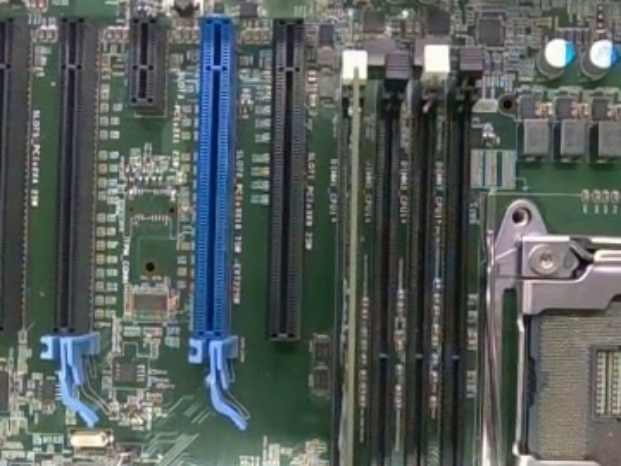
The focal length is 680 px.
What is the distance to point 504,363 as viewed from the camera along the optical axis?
0.190m

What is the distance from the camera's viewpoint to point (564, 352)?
0.189 meters

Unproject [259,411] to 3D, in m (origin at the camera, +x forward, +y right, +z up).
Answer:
(0.194, -0.015, -0.052)

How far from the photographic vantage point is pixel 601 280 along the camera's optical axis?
0.610 ft

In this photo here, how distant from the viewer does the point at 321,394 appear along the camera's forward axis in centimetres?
19.4

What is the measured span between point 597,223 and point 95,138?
0.484 ft

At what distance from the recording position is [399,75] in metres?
0.179

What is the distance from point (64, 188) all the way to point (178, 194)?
0.109 feet

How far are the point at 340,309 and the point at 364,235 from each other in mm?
22

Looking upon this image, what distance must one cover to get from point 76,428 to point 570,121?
16.7 cm

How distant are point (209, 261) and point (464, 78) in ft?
0.281

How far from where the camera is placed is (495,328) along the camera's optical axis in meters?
0.191

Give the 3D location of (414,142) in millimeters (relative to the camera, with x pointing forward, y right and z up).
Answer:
(196, 30, 26)

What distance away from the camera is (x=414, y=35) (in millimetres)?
200

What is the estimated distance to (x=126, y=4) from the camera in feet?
0.670

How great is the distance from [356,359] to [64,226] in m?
0.093

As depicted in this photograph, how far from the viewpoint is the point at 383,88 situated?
0.640 ft

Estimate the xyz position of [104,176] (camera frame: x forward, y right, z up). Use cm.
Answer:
(20.1, -6.0, 1.6)
